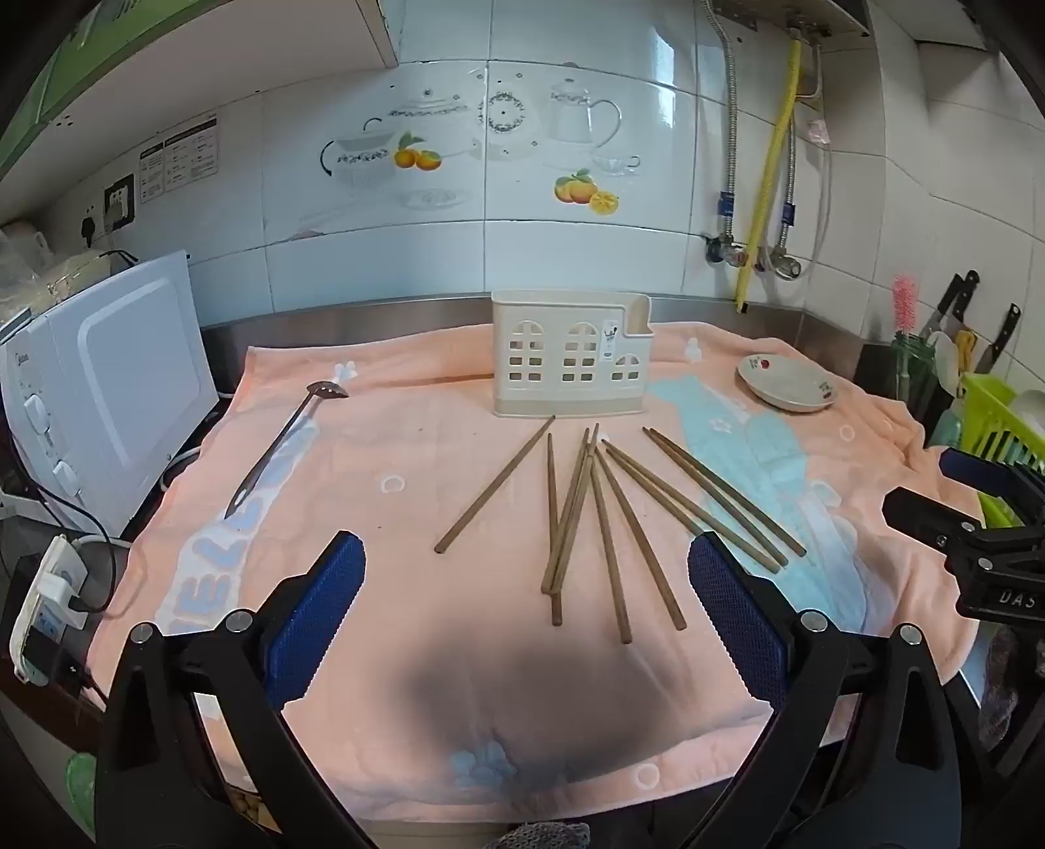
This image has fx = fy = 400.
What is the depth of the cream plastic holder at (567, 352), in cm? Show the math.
Real size: about 18.5 cm
Edge pixels: (494, 353), (649, 353)
Size in pixels = 649 - 494 = 155 px
Distance from the camera = focal length * real size / size in pixels = 400 * 18.5 / 155 = 47.7 cm
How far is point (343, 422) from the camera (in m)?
0.45
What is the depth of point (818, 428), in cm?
47.3
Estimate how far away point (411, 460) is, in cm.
40.3
